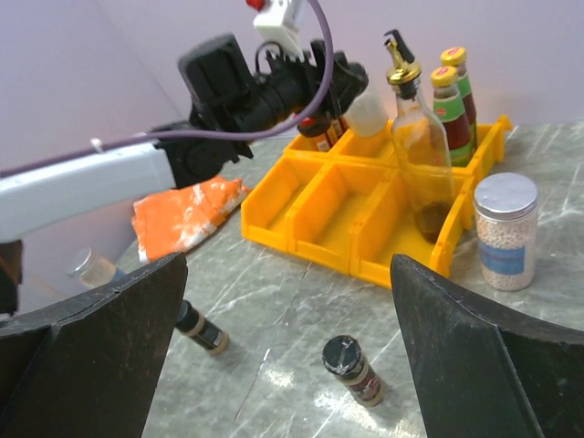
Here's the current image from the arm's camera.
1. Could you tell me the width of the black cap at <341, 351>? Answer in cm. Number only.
4.0
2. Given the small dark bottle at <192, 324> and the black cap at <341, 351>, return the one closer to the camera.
black cap
